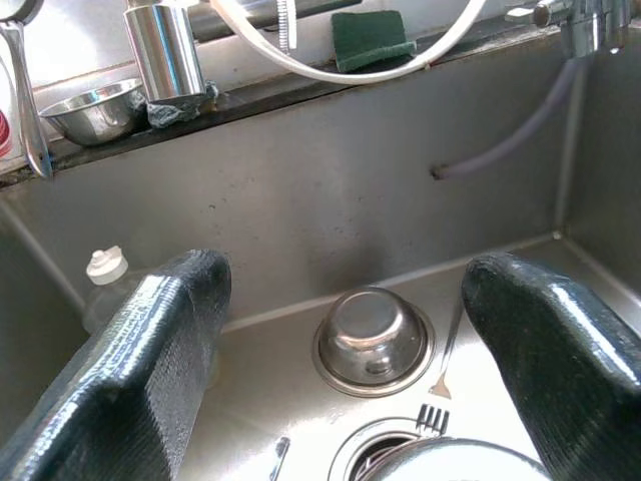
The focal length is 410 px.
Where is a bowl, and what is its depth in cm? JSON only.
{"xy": [94, 117], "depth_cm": 31.6}
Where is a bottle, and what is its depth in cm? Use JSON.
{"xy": [107, 268], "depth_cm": 31.2}
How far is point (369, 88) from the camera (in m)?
0.332
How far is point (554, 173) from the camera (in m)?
0.403
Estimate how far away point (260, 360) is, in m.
0.412
